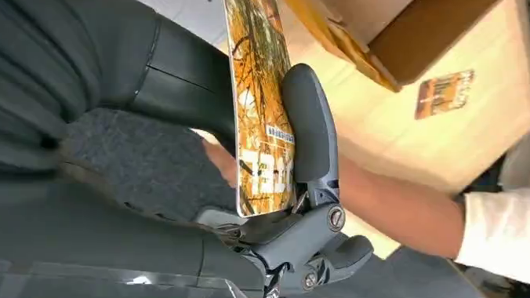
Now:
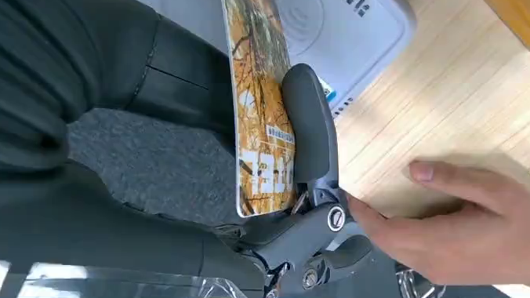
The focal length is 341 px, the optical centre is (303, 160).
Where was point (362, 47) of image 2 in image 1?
[214, 20]
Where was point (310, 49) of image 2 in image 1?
[177, 17]
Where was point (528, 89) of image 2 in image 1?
[322, 63]
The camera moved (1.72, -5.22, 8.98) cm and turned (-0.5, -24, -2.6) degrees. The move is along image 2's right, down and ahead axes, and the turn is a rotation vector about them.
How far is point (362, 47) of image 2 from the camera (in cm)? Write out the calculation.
In image 1: (214, 20)
Lens distortion: small
With the camera's turn undone = (214, 20) rotated by (0.5, 24, 2.6) degrees = (366, 18)
Shift in y = 18 - 47 = -29 px
Pixels from centre = 18 - 160 = -142 px
Depth = (focal length · move down - pixels from centre · move ahead) / shift = (341 · (-5.22) - (-142) · 8.98) / (-29) = (-1780.02 - (-1275.16)) / (-29) = -504.86 / (-29) = 17.4 cm
